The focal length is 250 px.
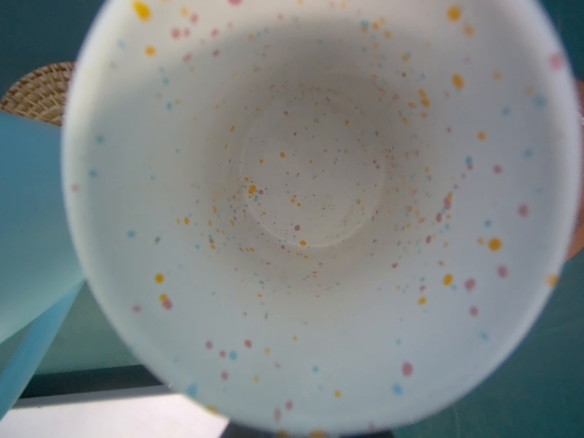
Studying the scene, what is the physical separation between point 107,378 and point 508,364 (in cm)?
28.6

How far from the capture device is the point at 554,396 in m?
0.179

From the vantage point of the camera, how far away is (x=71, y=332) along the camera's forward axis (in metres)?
0.182

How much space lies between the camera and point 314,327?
0.212 feet

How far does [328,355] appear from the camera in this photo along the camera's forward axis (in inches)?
2.24

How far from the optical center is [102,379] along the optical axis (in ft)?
0.629

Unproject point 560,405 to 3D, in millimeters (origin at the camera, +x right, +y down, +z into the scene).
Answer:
(194, 126, 181)

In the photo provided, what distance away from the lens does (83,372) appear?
0.191 m

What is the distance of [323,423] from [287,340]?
18 millimetres

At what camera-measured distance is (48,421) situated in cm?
20.3

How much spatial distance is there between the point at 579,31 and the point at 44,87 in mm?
287

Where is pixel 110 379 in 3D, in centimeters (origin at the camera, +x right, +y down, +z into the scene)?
(-13.2, 10.9, 19.1)

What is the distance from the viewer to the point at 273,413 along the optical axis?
45 millimetres

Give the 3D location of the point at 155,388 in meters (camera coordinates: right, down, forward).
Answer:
(-0.099, 0.115, 0.190)

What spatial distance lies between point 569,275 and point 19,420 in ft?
1.315

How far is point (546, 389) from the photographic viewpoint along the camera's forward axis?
178mm

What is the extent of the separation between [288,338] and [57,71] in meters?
0.177

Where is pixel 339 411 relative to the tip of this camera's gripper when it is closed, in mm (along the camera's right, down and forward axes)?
(7, -12, -52)
